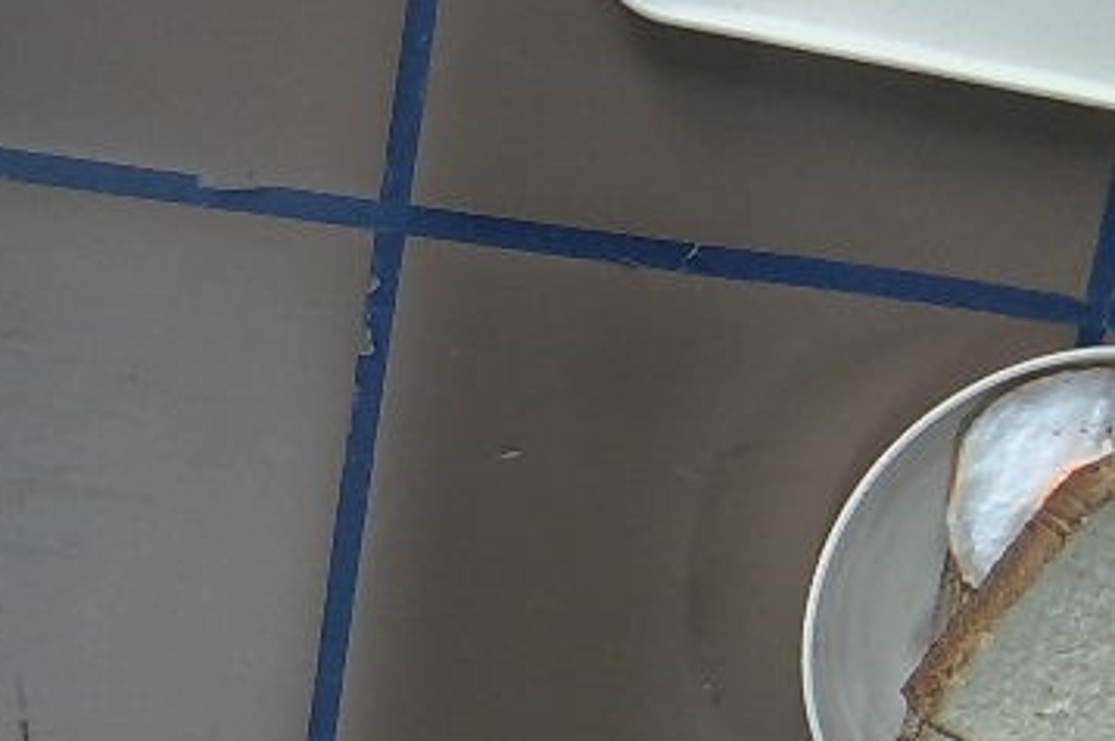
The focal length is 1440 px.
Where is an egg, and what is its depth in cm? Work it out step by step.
Position in the image: (1048, 424)
Opposite edges: (948, 529), (1114, 369)
Apparent span = sqrt((1114 - 948)^2 + (529 - 369)^2) = 231 px
Actual span: about 7.4 cm
Depth = focal length * actual span / apparent span = 1440 * 7.4 / 231 = 46.1 cm
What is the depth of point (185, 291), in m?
0.480
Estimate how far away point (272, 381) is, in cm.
48.7
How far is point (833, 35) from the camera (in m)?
0.466
